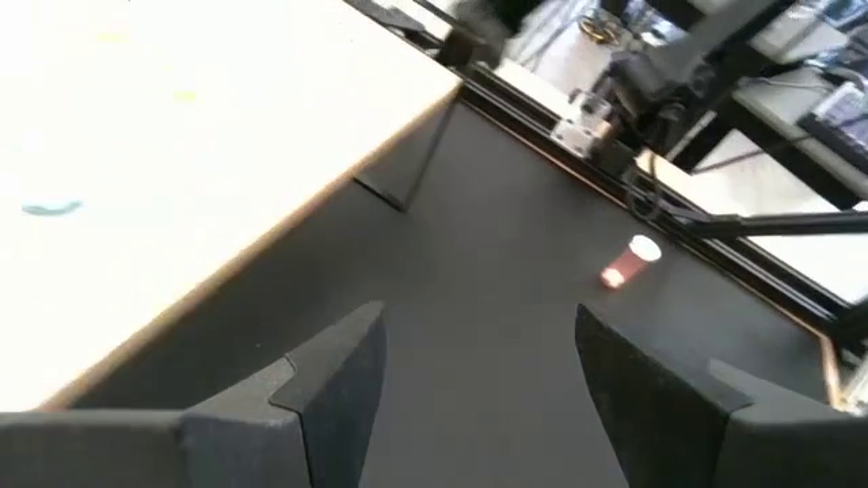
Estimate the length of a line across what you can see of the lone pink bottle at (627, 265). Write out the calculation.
Physical size: about 6.6 cm
Endpoints: (607, 286), (653, 240)
Size in pixels = sqrt((653 - 607)^2 + (286 - 240)^2) = 65 px
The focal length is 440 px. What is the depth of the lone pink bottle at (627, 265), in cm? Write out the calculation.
Depth = focal length * physical size / size in pixels = 440 * 6.6 / 65 = 44.7 cm
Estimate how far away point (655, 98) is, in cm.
48.8
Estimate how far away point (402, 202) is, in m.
0.44
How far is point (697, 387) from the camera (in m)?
0.06
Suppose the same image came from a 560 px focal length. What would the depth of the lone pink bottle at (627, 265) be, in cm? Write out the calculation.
Depth = focal length * physical size / size in pixels = 560 * 6.6 / 65 = 56.9 cm
